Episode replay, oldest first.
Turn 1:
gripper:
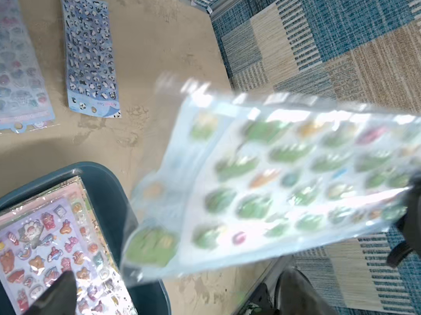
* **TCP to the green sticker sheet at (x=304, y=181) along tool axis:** 5 cm
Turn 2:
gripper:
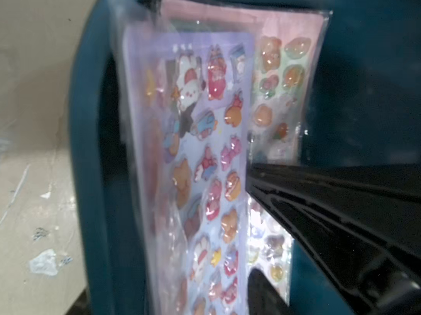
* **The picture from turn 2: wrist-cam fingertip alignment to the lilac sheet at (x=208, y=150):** 1 cm right, 3 cm up
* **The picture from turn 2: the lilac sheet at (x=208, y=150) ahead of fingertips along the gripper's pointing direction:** 4 cm
